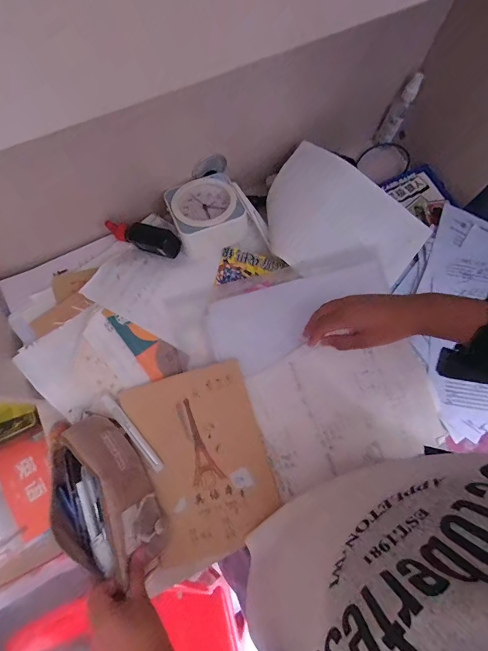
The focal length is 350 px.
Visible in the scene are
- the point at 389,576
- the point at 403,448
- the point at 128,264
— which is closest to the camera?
the point at 389,576

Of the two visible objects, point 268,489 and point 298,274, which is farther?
point 298,274

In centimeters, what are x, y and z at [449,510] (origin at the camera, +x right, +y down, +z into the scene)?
(13.4, 12.0, 22.9)

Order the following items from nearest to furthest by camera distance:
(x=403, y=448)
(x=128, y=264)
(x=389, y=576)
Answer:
(x=389, y=576)
(x=403, y=448)
(x=128, y=264)

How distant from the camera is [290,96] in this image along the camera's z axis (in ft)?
1.885

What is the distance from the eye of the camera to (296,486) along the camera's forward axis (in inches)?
19.57

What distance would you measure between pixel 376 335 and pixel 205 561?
1.277 ft

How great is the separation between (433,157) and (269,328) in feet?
1.591

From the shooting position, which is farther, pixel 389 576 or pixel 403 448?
pixel 403 448

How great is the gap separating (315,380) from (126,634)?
1.158ft

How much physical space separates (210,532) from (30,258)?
1.683 feet

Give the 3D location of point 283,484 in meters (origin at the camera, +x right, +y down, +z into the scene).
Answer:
(0.055, 0.225, 0.498)

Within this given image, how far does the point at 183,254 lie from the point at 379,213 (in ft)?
1.051

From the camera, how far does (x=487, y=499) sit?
0.220 metres

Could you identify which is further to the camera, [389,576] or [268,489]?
[268,489]

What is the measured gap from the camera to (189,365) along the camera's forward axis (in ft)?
1.734

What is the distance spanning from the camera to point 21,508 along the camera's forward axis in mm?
619

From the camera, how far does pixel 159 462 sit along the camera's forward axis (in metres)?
0.509

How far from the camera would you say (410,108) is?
2.088 ft

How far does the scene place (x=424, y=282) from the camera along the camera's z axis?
0.568 metres

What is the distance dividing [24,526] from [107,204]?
57.3 cm

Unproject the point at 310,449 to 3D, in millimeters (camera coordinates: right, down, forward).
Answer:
(93, 173, 492)

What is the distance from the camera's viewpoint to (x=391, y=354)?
487 mm
